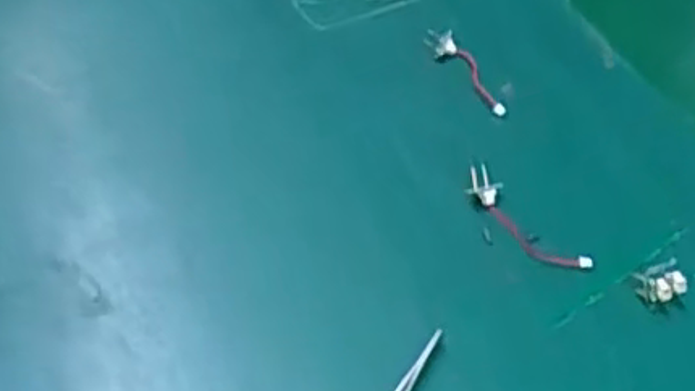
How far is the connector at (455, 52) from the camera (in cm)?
44.7
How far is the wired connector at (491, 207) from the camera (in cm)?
38.8
